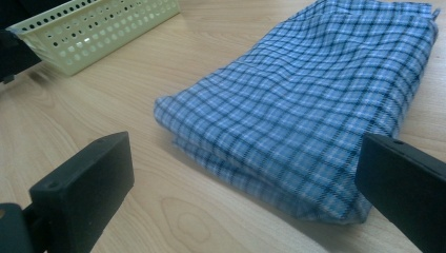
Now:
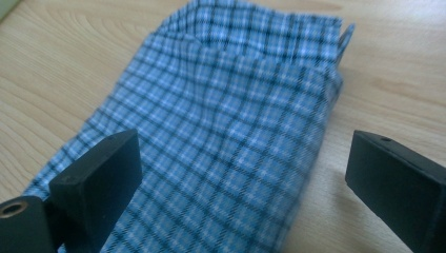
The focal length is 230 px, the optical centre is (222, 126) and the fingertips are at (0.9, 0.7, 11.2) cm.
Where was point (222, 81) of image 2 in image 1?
[348, 30]
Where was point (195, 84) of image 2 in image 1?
[324, 36]
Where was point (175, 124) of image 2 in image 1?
[308, 58]
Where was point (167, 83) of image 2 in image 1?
[297, 43]
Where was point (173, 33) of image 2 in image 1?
[301, 18]
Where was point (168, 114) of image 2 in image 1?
[301, 54]
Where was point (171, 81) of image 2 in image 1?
[300, 42]
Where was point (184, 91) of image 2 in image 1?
[312, 44]
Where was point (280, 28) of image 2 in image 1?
[387, 7]
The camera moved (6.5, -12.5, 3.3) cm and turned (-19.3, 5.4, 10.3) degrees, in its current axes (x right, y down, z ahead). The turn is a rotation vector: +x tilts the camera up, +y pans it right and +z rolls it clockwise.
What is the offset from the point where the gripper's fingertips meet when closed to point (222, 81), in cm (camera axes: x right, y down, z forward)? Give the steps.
Match in image 1: (348, 30)
Lens distortion: small
Corrected for the turn = (348, 30) rotated by (19.3, -5.4, -10.3) degrees = (318, -98)
Disparity in y = -98 - 81 = -179 px
Pixels from centre = -98 - 126 = -224 px
Depth = (focal length * move down - pixels from centre * move ahead) / disparity = (230 * (-12.5) - (-224) * 3.3) / (-179) = (-2875 - (-739.2)) / (-179) = -2135.8 / (-179) = 11.9 cm
Right of the camera = (x - centre x) * depth / focal length = (222 - 222) * 11.9 / 230 = 0.0 cm
Down from the camera = (y - centre y) * depth / focal length = (81 - 126) * 11.9 / 230 = -2.3 cm
Offset = (right, down, depth) - fingertips = (0.0, -2.3, 11.9) - (0.9, 0.7, 11.2) = (-0.9, -3.0, 0.7) cm
If I closed now, would that point be between the fingertips? no
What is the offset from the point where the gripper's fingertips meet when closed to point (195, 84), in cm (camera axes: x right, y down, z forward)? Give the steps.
Match in image 1: (324, 36)
Lens distortion: small
Corrected for the turn = (324, 36) rotated by (19.3, -5.4, -10.3) degrees = (291, -85)
Disparity in y = -85 - 84 = -169 px
Pixels from centre = -85 - 126 = -211 px
Depth = (focal length * move down - pixels from centre * move ahead) / disparity = (230 * (-12.5) - (-211) * 3.3) / (-169) = (-2875 - (-696.3)) / (-169) = -2178.7 / (-169) = 12.9 cm
Right of the camera = (x - centre x) * depth / focal length = (195 - 222) * 12.9 / 230 = -1.5 cm
Down from the camera = (y - centre y) * depth / focal length = (84 - 126) * 12.9 / 230 = -2.4 cm
Offset = (right, down, depth) - fingertips = (-1.5, -2.4, 12.9) - (0.9, 0.7, 11.2) = (-2.4, -3.1, 1.7) cm
If I closed now, would that point be between the fingertips? no
